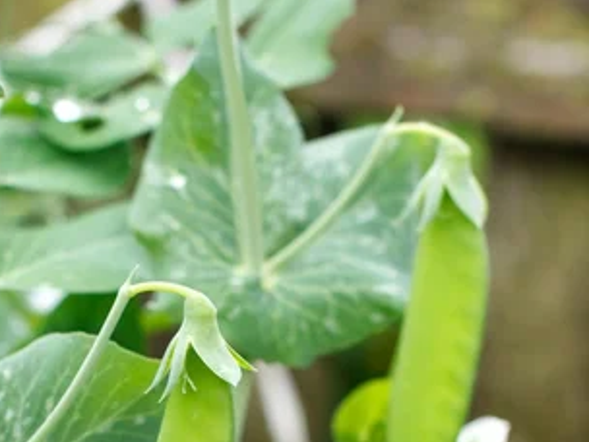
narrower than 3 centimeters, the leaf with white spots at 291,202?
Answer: no
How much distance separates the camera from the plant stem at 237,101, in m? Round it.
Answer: The distance between the lens and the plant stem at 237,101 is 0.44 meters.
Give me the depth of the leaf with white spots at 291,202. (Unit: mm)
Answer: The leaf with white spots at 291,202 appears at a camera distance of 478 millimeters.
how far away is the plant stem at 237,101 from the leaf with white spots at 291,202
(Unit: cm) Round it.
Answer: The actual distance between the leaf with white spots at 291,202 and the plant stem at 237,101 is close to 4 centimeters.
